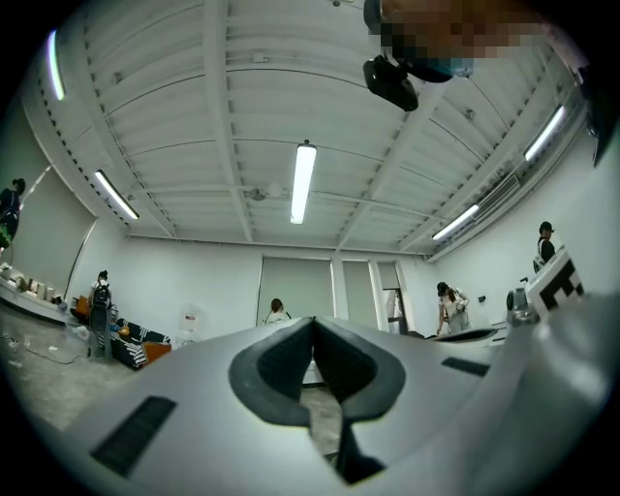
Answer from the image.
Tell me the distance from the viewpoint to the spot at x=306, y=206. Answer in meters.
Estimated at 2.258 meters.

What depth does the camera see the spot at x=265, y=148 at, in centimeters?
I'd say 139.9 centimeters.

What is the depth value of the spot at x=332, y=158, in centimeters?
The camera is 154.1 centimeters from the spot at x=332, y=158.

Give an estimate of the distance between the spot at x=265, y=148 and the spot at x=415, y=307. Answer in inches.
Looks like 165.4 inches.

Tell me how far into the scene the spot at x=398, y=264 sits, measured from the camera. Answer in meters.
About 3.467 meters from the camera.

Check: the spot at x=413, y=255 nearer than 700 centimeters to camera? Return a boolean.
True

